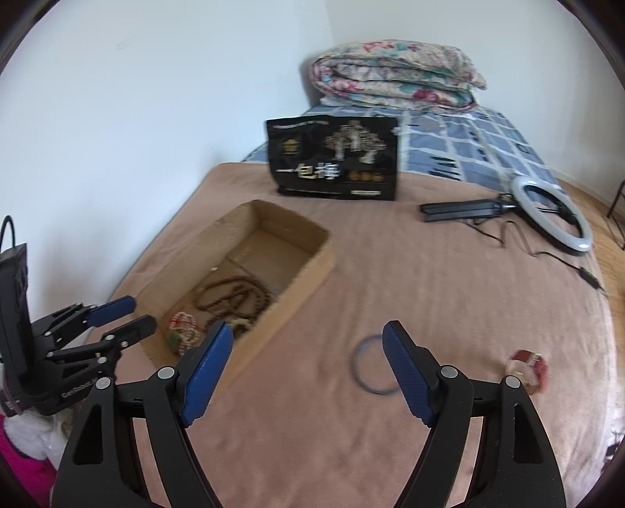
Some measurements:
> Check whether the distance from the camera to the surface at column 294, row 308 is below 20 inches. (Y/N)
Y.
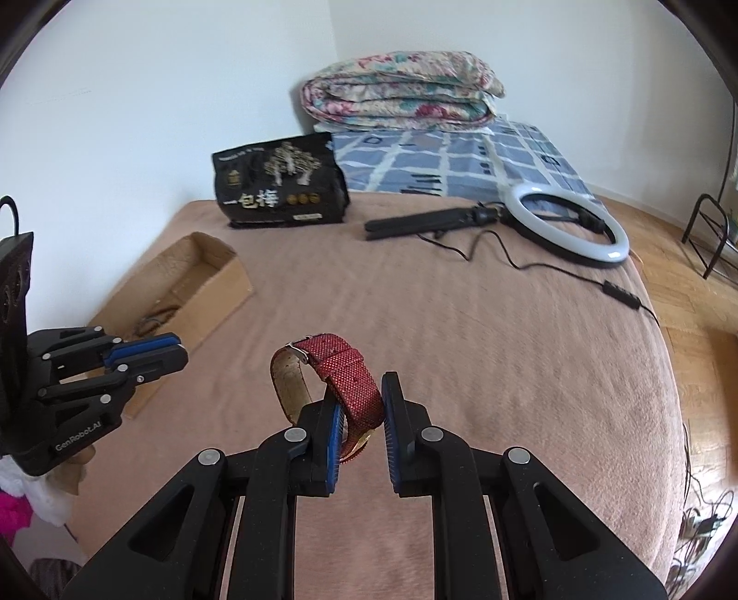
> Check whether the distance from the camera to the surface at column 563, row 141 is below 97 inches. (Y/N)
Y.
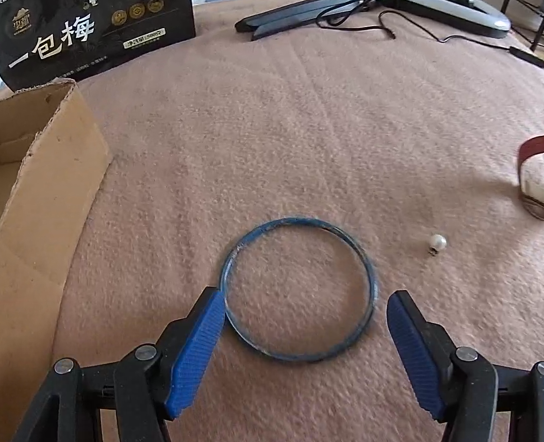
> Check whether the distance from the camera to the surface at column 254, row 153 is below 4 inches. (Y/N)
N.
